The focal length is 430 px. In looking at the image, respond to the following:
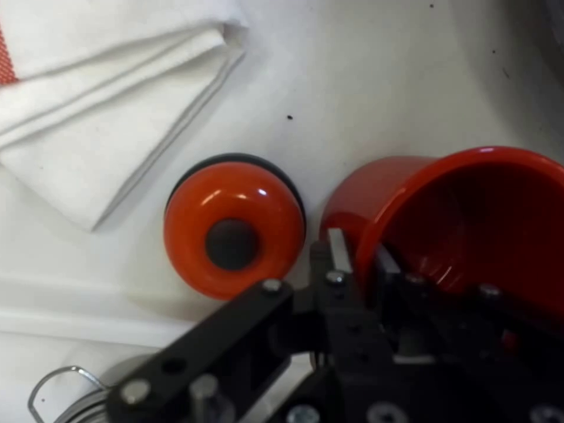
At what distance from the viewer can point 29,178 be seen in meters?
0.205

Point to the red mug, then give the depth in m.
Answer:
[472, 230], 0.219 m

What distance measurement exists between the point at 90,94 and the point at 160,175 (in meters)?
0.049

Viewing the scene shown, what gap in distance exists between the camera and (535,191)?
0.161 metres

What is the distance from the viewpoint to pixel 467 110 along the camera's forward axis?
21.8cm

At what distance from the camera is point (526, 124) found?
0.221 m

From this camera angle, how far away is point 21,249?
221 millimetres

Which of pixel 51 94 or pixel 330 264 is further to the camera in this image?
pixel 51 94

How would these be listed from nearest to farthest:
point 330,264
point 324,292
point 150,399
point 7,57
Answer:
point 150,399, point 324,292, point 330,264, point 7,57

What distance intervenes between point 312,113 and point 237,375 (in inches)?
5.72

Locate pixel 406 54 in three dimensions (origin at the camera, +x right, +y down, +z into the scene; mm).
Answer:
(61, -76, 212)

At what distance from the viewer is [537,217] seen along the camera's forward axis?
0.171 metres

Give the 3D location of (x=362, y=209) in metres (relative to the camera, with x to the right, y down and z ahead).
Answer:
(0.030, -0.001, 0.162)

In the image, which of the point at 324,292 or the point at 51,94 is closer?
the point at 324,292

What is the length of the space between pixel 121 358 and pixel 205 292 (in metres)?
0.076

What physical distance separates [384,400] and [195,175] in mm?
140

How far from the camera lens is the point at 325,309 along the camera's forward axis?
0.108 meters

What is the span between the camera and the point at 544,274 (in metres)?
0.172
